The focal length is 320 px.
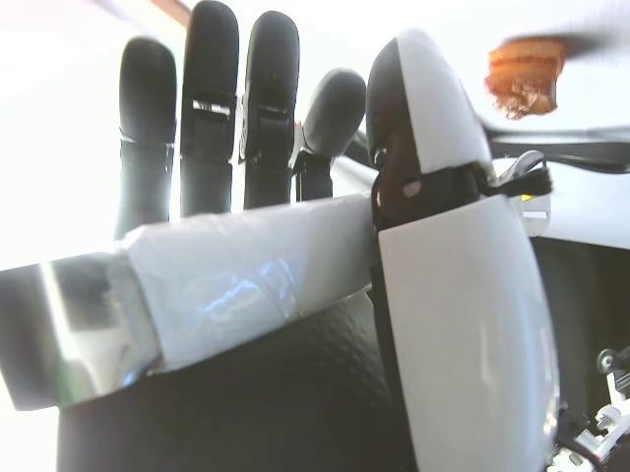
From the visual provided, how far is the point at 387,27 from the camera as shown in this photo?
0.635 feet

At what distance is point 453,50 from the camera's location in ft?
0.642

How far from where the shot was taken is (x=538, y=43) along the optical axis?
167 mm

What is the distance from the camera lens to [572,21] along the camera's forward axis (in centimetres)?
14.9

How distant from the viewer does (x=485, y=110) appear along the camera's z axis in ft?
0.815

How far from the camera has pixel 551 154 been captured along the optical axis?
0.255m

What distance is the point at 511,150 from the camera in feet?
0.935
